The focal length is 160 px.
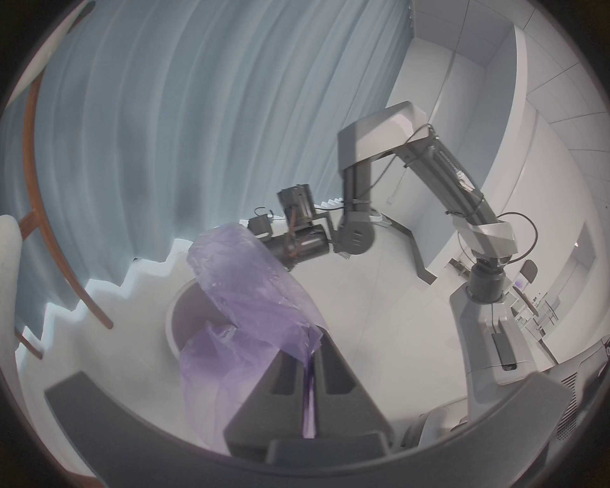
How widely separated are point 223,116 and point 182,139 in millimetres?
152

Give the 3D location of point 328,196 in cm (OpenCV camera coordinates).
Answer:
(25.2, -50.1, 166.7)

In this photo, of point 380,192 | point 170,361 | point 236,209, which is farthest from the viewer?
point 380,192

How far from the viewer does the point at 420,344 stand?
609mm

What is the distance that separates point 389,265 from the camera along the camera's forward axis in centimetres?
114.7

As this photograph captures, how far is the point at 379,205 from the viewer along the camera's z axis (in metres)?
2.081

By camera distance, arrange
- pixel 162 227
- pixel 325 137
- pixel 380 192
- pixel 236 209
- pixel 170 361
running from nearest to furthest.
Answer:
pixel 170 361 < pixel 162 227 < pixel 236 209 < pixel 325 137 < pixel 380 192

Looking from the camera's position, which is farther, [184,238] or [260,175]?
[260,175]

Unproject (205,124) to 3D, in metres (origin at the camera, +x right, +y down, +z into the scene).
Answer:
(-0.313, -0.378, 0.395)

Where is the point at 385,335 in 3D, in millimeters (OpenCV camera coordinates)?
(348, 392, 614)

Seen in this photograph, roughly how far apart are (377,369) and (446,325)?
701mm

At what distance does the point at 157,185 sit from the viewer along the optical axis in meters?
0.375

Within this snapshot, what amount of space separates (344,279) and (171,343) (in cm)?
77.9

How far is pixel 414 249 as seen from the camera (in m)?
1.560

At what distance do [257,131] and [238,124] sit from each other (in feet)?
0.267

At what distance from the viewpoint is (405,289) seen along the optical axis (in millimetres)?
952

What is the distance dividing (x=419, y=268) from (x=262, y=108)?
151.8 cm

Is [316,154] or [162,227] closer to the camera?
[162,227]

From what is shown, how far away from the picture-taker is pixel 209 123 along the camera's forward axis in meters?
0.396

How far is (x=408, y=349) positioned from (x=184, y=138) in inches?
46.46

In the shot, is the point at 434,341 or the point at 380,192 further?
the point at 380,192

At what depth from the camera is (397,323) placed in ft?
2.262

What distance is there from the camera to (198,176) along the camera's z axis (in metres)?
0.486
